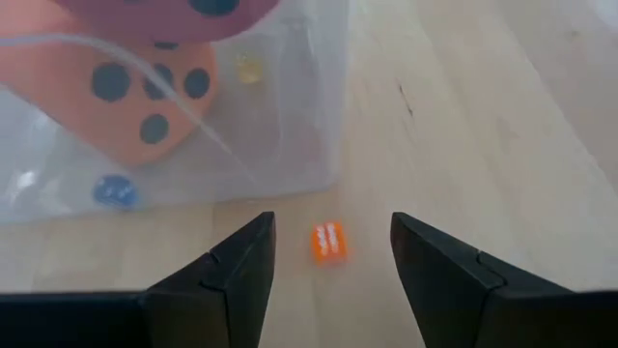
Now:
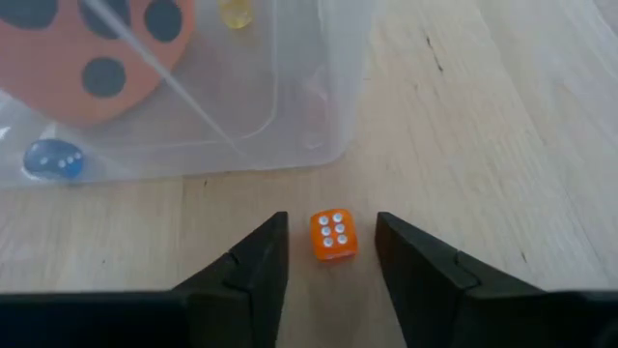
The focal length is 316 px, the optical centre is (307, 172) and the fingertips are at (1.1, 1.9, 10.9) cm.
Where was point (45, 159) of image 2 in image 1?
[110, 191]
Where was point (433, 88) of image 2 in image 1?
[404, 127]
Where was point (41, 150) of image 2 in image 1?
[106, 183]
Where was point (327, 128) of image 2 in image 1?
[323, 160]
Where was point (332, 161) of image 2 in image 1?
[327, 187]
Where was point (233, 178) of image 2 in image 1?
[252, 203]
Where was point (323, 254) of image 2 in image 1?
[321, 260]
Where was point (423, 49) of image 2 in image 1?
[397, 95]
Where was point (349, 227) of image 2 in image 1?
[340, 237]
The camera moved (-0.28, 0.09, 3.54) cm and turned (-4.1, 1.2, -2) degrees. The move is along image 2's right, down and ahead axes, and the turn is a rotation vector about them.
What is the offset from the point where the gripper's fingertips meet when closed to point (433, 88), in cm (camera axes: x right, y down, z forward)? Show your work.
Match in image 1: (404, 127)
Lens distortion: small
Corrected for the turn = (404, 127) rotated by (4.1, -1.2, 2) degrees = (400, 107)
Shift in x = 400 - 433 = -33 px
Pixels from centre = 400 - 307 = 93 px
Depth = (focal length × move right - pixels from centre × move ahead) / shift = (316 × (-0.28) - 93 × 3.54) / (-33) = (-88.48 - 329.22) / (-33) = -417.7 / (-33) = 12.7 cm
Right of the camera = (x - centre x) × depth / focal length = (433 - 307) × 12.7 / 316 = 5.1 cm
Down from the camera = (y - centre y) × depth / focal length = (88 - 172) × 12.7 / 316 = -3.4 cm
Offset = (right, down, depth) - fingertips = (5.1, -3.4, 12.7) - (1.1, 1.9, 10.9) = (4.0, -5.3, 1.8) cm
Between the fingers? no
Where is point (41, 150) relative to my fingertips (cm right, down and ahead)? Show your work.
Match in image 1: (106, 183)
Lens distortion: small
Corrected for the turn = (106, 183) rotated by (4.1, -1.2, 2) degrees = (97, 153)
Shift in x = 97 - 41 = 56 px
Pixels from centre = 97 - 307 = -210 px
Depth = (focal length × move right - pixels from centre × move ahead) / shift = (316 × (-0.28) - (-210) × 3.54) / 56 = (-88.48 - (-743.4)) / 56 = 654.92 / 56 = 11.7 cm
Right of the camera ≈ -10.0 cm
Down from the camera ≈ -0.8 cm
Offset = (right, down, depth) - fingertips = (-10.0, -0.8, 11.7) - (1.1, 1.9, 10.9) = (-11.1, -2.7, 0.8) cm
Between the fingers? no
